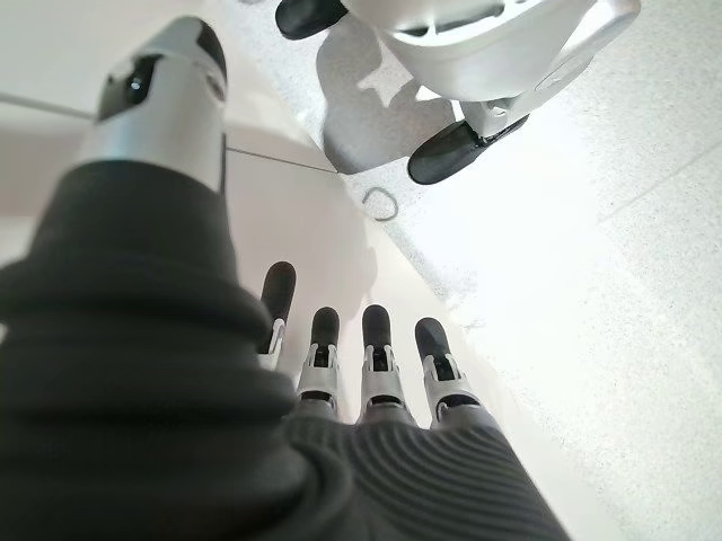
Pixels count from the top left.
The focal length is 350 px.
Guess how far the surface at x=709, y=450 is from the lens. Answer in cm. 57.0
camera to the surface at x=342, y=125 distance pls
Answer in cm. 60.6
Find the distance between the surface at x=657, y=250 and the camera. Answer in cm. 53.7
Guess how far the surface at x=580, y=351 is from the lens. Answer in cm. 58.6
